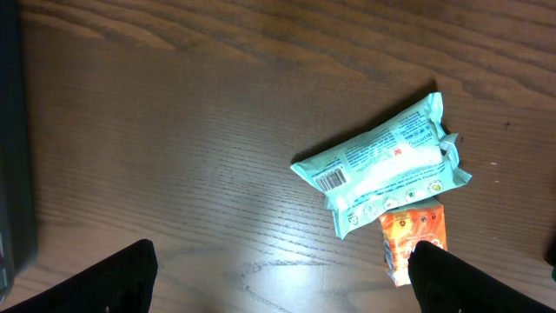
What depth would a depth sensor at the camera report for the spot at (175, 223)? 0.28 meters
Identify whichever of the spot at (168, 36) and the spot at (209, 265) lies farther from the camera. The spot at (209, 265)
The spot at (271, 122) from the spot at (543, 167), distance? 0.24 meters
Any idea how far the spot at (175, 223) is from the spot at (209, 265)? 0.06 meters
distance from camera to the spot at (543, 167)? 0.25 meters
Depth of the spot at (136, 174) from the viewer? 0.27 meters
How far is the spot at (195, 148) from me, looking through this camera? 0.26 meters
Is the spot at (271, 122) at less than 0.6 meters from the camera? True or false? True
